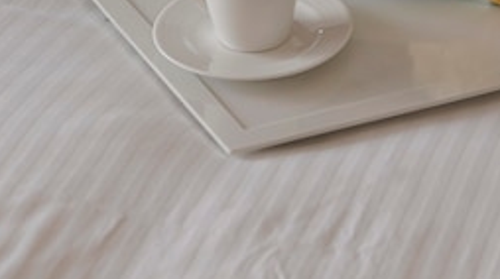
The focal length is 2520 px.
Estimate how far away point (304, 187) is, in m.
1.574
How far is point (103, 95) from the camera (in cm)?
165.7
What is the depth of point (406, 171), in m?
1.588
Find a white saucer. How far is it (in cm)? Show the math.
Position in the image: (254, 65)
Edge pixels: (156, 46), (351, 32)
Size in the image = √((351 - 156)² + (46 - 32)²) = 196 px
Physical size ≈ 13.2 cm
Distance from the camera = focal length · physical size / size in the image = 2520 · 13.2 / 196 = 169.7 cm
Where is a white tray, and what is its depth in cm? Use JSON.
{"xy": [392, 46], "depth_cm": 170.7}
